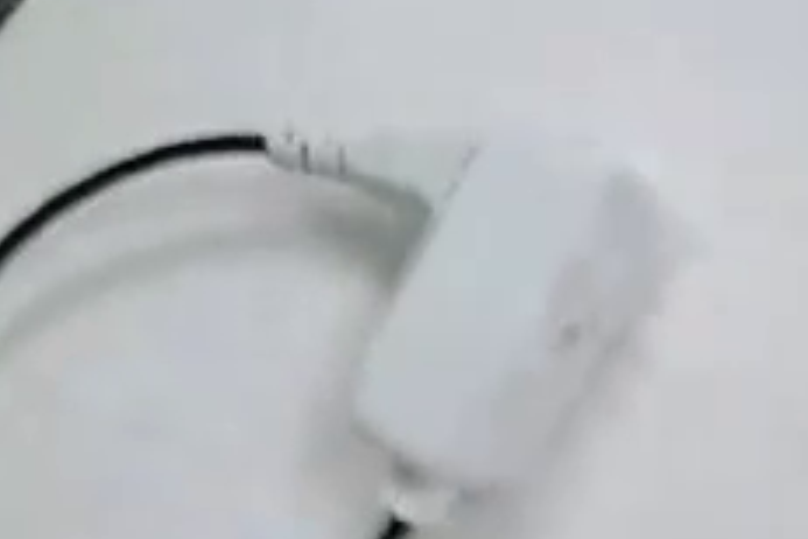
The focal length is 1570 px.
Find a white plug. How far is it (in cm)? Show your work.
Pixel: (540, 264)
Endpoints: (478, 494), (544, 161)
Size in pixels = √((544 - 478)² + (494 - 161)²) = 339 px
True size ≈ 4.7 cm
Distance = focal length × true size / size in pixels = 1570 × 4.7 / 339 = 21.8 cm
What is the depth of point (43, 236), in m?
0.285
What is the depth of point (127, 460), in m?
0.270
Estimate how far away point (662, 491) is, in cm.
22.4
